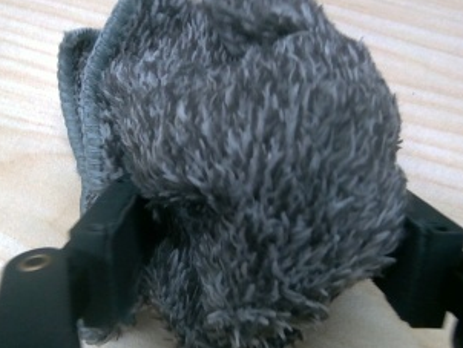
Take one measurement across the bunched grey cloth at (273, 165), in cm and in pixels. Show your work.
True size ~ 8.4 cm
Opposite edges: (81, 181), (396, 155)
Apparent size = sqrt((396 - 81)**2 + (181 - 155)**2) = 316 px
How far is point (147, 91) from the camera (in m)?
0.077
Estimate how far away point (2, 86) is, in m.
0.144
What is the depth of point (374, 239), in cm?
6.9
